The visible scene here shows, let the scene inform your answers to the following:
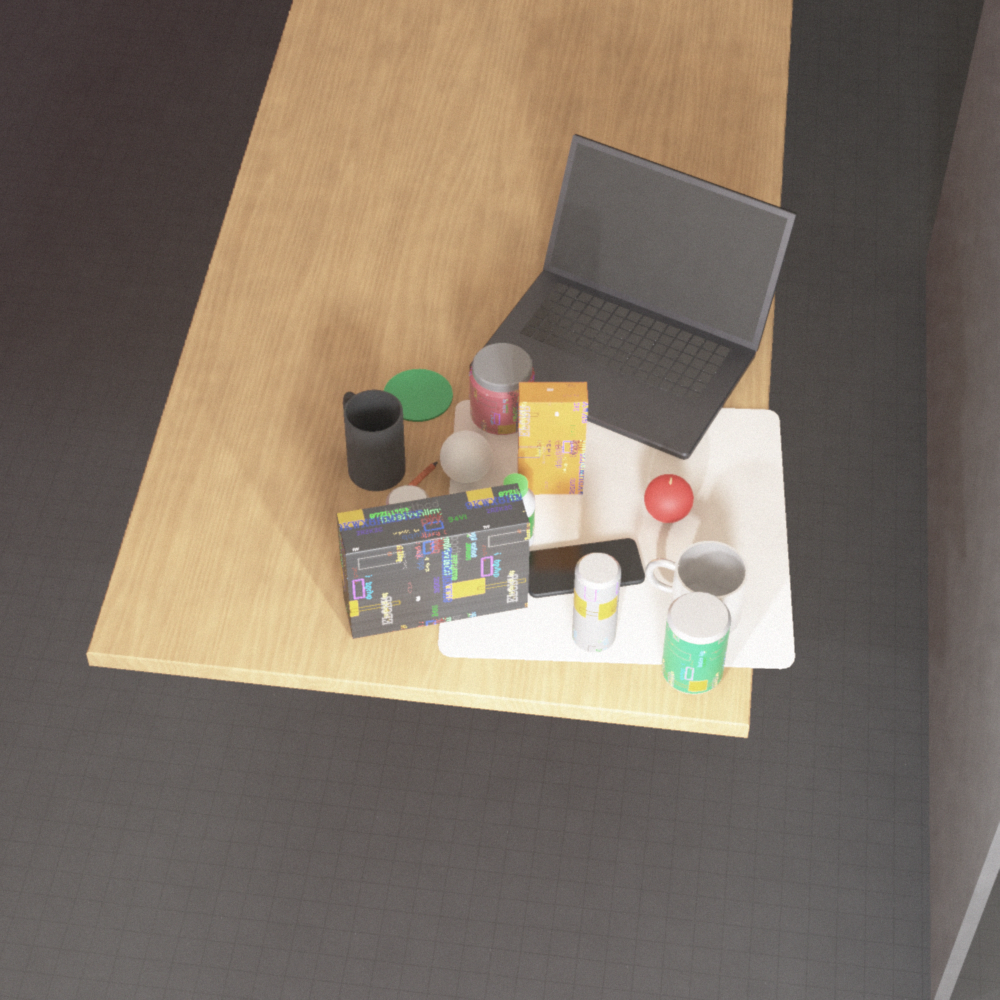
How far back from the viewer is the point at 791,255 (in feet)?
12.507

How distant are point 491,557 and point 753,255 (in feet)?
1.986

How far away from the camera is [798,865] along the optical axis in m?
2.988

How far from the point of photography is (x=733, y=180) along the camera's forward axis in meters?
3.006

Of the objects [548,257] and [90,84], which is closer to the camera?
[548,257]

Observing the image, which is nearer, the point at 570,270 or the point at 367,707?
the point at 570,270

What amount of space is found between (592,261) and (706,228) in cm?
17.8

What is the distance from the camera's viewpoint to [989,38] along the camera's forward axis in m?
3.252

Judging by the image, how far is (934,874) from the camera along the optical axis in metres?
2.937

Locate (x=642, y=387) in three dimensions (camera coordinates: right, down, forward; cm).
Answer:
(18.9, -14.9, 272.0)

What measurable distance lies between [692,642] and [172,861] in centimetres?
101.8

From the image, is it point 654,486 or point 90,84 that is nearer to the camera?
point 654,486

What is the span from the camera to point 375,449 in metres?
2.559

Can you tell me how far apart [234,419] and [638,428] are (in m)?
0.530

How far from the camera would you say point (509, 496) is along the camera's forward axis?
2399 mm

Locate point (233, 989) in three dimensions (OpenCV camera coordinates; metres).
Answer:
(-0.371, 0.681, 2.857)

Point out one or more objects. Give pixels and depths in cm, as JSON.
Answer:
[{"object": "phone", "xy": [562, 562], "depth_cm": 253.5}, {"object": "ball", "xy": [466, 456], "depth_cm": 257.9}]

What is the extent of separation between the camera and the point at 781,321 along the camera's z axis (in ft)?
12.144
